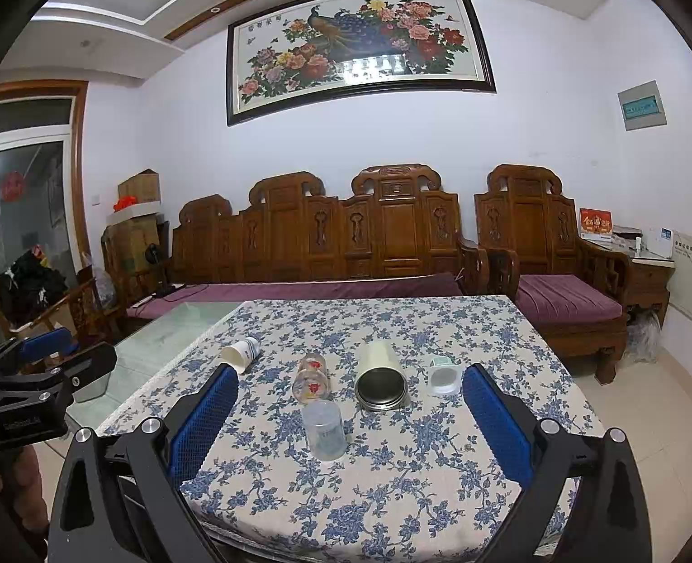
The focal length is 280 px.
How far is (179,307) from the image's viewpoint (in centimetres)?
110.1

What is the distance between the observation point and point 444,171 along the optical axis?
1.47 meters

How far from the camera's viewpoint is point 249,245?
178.9 cm

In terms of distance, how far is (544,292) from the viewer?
104.2cm

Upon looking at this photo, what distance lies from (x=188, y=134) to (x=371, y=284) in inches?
73.47

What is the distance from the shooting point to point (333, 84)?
145.3 cm

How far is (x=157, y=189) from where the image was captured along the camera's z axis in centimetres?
192.4

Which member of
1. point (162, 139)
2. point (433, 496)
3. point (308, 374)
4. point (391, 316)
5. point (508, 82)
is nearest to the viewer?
point (433, 496)

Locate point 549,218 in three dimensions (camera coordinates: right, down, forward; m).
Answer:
(1.214, -0.390, 1.310)

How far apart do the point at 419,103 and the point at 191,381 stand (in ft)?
5.72

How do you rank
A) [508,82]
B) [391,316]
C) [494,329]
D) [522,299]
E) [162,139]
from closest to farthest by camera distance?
1. [494,329]
2. [391,316]
3. [522,299]
4. [508,82]
5. [162,139]

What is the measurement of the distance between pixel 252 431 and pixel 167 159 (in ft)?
7.80

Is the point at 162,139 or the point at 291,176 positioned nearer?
the point at 291,176

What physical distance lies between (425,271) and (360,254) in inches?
15.24

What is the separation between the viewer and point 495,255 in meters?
1.02

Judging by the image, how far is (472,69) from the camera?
4.001 ft

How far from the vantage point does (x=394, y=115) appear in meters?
1.44

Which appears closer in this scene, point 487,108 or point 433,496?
point 433,496

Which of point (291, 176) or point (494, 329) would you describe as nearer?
point (494, 329)

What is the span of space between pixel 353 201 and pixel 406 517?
156.3 cm

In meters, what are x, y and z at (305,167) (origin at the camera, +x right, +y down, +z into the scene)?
(-0.254, -0.719, 1.652)

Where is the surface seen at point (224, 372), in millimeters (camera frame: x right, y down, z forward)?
(-50, 36, 101)

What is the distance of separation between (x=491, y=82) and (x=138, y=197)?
2698 millimetres
